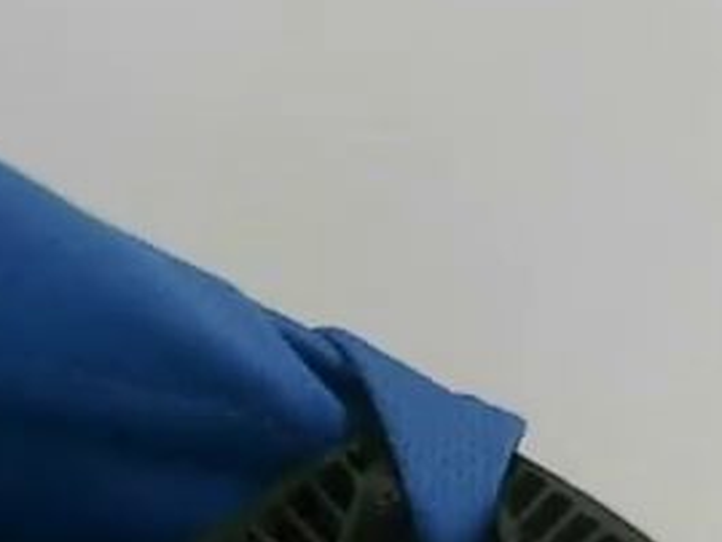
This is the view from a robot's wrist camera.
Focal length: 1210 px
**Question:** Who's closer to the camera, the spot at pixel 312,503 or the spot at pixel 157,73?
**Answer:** the spot at pixel 312,503

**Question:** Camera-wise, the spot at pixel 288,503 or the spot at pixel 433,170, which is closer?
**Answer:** the spot at pixel 288,503

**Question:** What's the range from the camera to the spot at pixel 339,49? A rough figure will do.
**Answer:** 49 cm

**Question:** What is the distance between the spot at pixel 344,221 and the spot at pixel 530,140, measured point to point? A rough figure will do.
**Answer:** 8 cm

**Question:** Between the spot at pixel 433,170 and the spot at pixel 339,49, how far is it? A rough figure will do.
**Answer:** 6 cm

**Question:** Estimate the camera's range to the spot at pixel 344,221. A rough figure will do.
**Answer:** 49 cm

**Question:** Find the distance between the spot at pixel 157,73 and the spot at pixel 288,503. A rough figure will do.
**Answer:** 40 cm

